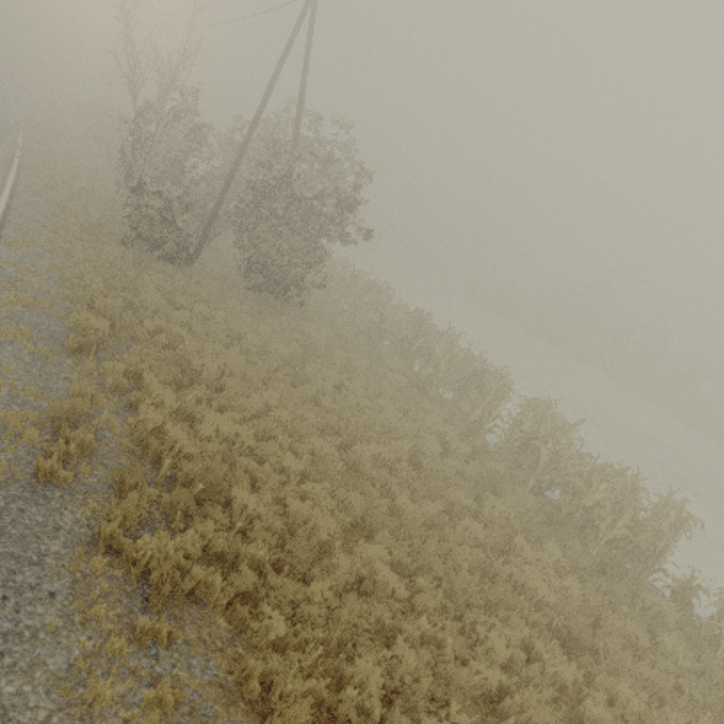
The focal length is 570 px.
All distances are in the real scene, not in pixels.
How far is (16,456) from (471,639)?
6.89m

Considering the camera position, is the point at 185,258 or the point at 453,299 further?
the point at 453,299

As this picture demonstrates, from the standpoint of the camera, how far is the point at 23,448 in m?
7.43

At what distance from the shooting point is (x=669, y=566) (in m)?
15.9

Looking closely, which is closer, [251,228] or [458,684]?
[458,684]

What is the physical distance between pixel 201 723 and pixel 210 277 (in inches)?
632

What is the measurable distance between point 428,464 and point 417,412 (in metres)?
3.33

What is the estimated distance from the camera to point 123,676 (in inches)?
205

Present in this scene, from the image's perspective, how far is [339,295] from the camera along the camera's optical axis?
28.7 meters

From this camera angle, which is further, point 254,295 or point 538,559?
point 254,295

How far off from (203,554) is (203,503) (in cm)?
104

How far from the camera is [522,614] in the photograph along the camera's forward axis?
9399 millimetres

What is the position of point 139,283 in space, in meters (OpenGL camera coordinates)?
(-6.27, 2.20, -15.25)

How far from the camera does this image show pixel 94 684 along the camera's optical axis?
4825 mm

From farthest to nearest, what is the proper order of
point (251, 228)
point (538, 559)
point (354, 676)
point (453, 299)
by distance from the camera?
point (453, 299) → point (251, 228) → point (538, 559) → point (354, 676)

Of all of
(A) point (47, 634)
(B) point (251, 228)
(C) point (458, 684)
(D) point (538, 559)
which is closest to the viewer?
(A) point (47, 634)

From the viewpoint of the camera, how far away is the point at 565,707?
8.15 metres

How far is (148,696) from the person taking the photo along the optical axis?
5006 millimetres

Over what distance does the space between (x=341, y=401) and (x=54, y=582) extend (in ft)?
28.7
